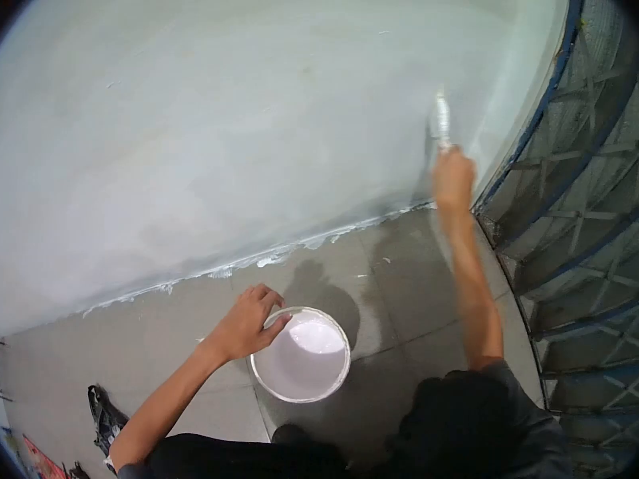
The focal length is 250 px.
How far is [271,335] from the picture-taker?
32.3 cm

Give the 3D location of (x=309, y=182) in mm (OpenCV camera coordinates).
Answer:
(-23, -126, 534)

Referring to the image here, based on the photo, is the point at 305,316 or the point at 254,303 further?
the point at 305,316

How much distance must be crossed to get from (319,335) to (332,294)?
120mm

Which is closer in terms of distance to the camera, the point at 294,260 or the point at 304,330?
the point at 304,330

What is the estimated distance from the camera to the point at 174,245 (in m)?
0.570

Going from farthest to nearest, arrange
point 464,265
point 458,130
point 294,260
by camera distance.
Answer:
point 294,260 → point 458,130 → point 464,265

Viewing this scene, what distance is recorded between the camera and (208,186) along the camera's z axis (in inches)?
18.98

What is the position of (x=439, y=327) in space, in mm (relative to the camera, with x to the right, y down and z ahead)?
(312, 228, 558)

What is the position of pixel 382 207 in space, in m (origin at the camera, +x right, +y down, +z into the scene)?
(0.188, -0.096, 0.713)

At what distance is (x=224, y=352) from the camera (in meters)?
0.271

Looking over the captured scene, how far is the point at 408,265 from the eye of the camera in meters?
0.656

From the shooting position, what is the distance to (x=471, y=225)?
289mm

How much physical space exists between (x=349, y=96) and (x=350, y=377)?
0.646 m

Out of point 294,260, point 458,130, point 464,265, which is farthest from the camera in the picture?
point 294,260

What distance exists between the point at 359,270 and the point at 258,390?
0.430 m

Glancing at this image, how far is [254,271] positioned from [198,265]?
0.563ft

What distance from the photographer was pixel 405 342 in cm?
56.2

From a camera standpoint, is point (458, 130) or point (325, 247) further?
point (325, 247)

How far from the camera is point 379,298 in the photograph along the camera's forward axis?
0.628 meters

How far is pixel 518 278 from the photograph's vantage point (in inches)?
23.34

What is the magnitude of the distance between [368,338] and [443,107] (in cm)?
54.6

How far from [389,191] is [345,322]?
362 millimetres
